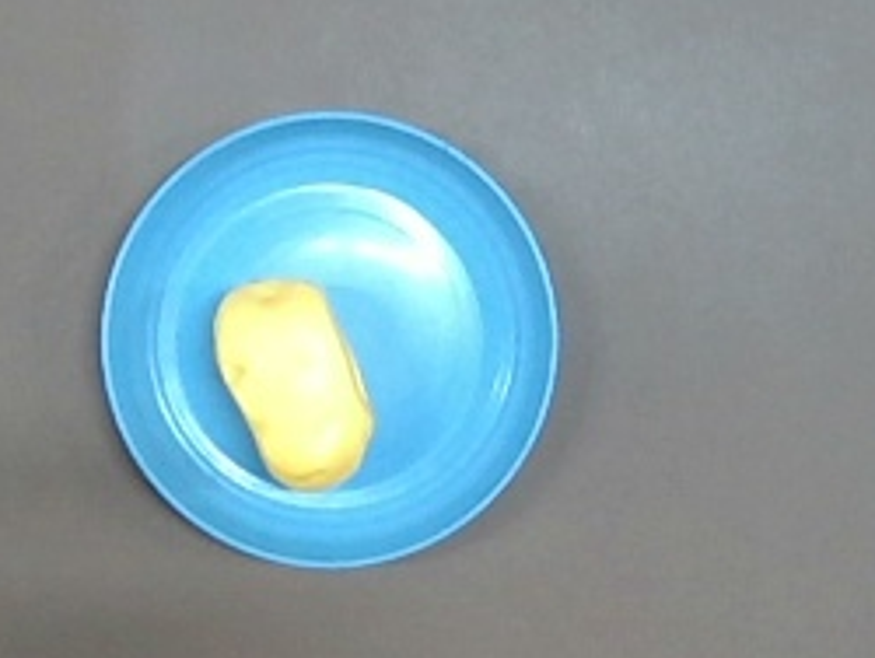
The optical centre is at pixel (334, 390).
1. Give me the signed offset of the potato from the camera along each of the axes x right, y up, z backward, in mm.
(-19, 6, -560)
